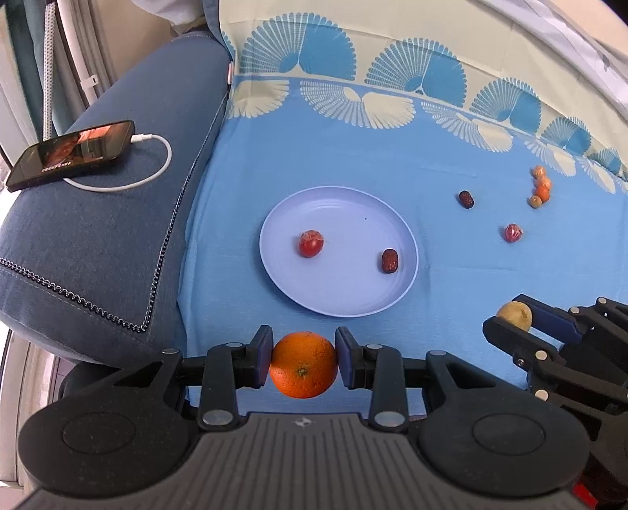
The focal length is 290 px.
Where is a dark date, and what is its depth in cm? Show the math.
Pixel: (389, 261)
Endpoints: (389, 248), (389, 273)
Span in the image = 273 - 248 = 25 px
Physical span ~ 3.3 cm
Depth = focal length * physical span / span in the image = 290 * 3.3 / 25 = 38.3 cm
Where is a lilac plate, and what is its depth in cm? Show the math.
Pixel: (353, 302)
Endpoints: (260, 251), (418, 251)
Span in the image = 418 - 260 = 158 px
Physical span ~ 20.4 cm
Depth = focal length * physical span / span in the image = 290 * 20.4 / 158 = 37.4 cm
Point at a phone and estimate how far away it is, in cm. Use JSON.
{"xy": [71, 155], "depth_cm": 21.8}
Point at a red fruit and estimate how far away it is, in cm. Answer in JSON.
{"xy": [513, 234], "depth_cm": 40.3}
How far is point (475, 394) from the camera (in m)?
0.063
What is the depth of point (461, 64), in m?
0.539
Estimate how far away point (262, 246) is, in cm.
35.2
